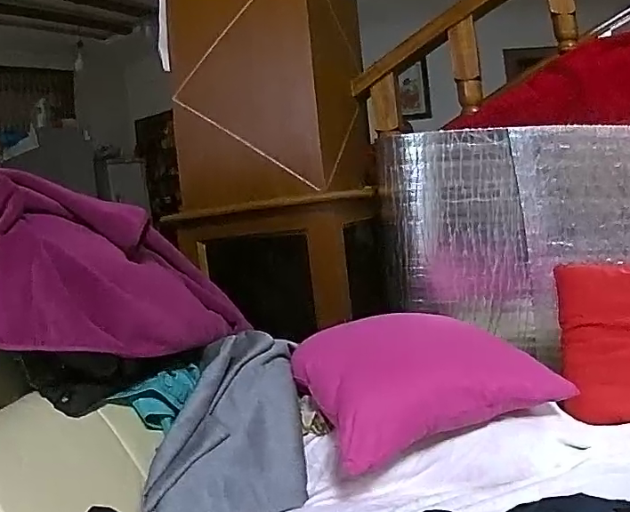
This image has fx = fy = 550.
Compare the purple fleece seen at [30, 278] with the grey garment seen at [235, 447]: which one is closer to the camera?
The purple fleece sits closer.

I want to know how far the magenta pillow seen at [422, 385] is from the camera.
It's about 784 mm away.

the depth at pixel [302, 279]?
1207 mm, roughly.

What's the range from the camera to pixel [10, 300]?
The depth is 689 mm.

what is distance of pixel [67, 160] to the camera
Close to 4121 mm.

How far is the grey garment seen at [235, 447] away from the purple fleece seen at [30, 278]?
The distance is about 412 mm.

